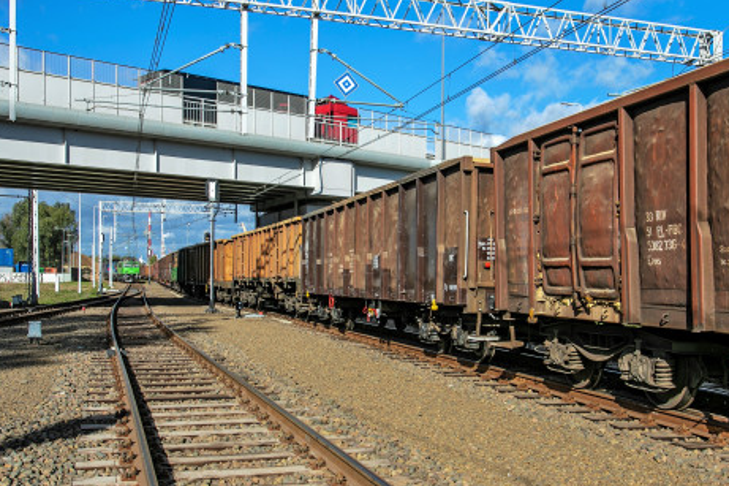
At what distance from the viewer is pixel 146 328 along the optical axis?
73.4 ft

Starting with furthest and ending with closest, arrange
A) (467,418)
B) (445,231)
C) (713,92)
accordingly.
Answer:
(445,231) → (467,418) → (713,92)

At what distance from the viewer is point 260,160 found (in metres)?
32.9

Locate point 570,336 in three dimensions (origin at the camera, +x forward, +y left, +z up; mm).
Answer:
(9643, -2635, -1194)

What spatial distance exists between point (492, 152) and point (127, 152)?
866 inches

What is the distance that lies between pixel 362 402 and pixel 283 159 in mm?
24916

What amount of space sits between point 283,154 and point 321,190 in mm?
2298

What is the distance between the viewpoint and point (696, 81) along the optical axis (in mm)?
6986

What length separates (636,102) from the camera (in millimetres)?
7883

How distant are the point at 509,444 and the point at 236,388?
4387mm

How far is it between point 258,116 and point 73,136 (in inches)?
280

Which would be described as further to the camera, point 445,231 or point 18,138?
point 18,138

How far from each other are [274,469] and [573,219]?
470 cm

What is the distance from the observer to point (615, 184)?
824 cm

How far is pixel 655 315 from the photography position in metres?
7.60

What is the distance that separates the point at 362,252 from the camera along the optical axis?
17.6 m

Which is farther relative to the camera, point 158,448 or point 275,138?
point 275,138

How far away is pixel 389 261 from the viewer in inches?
617

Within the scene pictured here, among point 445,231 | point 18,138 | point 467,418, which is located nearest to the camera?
point 467,418

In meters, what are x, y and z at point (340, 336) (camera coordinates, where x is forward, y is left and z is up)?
(19.26, 0.57, -2.33)

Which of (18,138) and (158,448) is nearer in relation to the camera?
(158,448)

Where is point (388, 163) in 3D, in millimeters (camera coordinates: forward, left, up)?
(35432, -1126, 3697)

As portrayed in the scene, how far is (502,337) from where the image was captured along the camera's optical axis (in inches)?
471
